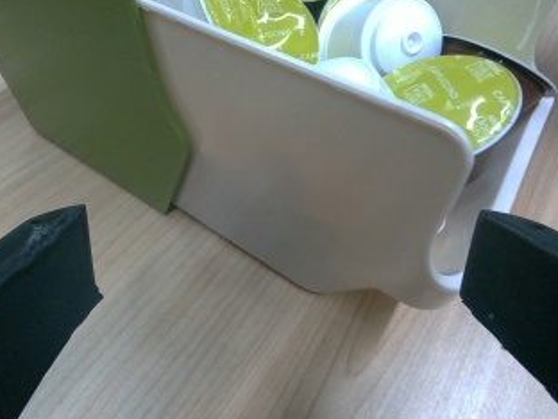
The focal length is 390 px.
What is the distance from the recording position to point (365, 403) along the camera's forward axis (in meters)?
0.155

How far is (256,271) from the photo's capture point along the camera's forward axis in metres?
0.187

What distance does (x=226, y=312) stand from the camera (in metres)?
0.173

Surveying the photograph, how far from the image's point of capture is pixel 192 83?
120 mm

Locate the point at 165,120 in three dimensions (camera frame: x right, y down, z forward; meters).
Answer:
(-0.042, -0.032, 0.139)

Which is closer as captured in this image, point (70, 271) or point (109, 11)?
point (70, 271)

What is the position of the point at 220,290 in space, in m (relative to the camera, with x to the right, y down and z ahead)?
(-0.027, 0.038, 0.180)

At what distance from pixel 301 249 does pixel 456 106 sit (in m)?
0.075

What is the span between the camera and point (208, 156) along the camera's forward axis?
0.478 ft

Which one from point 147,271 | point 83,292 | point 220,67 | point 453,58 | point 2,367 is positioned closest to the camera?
point 2,367

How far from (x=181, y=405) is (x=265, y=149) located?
10.5 cm

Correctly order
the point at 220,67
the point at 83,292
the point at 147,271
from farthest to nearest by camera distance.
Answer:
the point at 147,271, the point at 220,67, the point at 83,292

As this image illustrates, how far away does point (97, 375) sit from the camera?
154 mm

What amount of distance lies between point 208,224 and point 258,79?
103 millimetres

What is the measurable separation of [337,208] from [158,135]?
0.076 meters

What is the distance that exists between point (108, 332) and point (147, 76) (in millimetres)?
111

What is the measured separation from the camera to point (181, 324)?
0.554 ft

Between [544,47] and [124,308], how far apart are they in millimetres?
350

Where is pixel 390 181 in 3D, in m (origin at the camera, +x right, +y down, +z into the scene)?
(0.028, -0.007, 0.101)

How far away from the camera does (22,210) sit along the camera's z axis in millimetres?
202

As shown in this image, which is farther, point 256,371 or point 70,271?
point 256,371

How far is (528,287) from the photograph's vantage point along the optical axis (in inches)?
2.86

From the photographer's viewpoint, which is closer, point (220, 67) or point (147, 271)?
point (220, 67)
